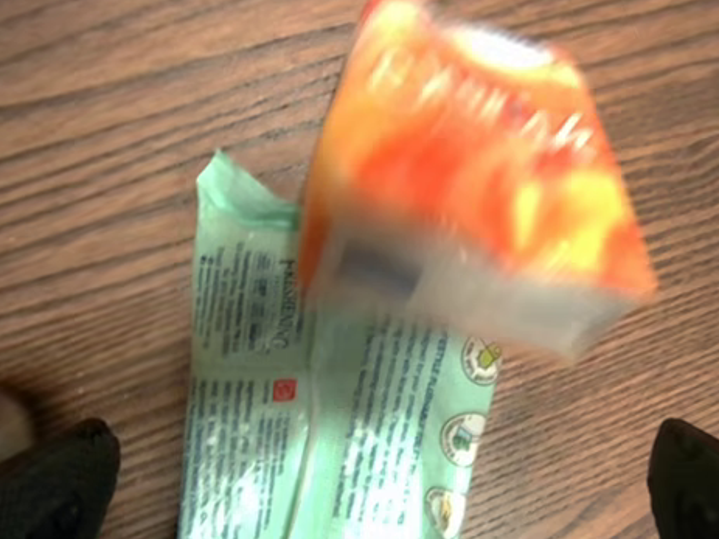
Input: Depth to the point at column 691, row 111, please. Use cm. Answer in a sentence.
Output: It's about 14.3 centimeters away.
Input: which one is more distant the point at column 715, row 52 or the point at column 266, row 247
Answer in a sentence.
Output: The point at column 715, row 52 sits farther back.
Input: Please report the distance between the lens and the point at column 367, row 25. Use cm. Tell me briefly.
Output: About 12.7 centimeters from the camera.
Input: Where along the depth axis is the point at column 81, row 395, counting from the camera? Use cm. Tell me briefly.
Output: Estimated at 12.9 centimeters.
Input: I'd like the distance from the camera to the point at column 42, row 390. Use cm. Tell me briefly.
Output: Depth: 12.8 centimeters.
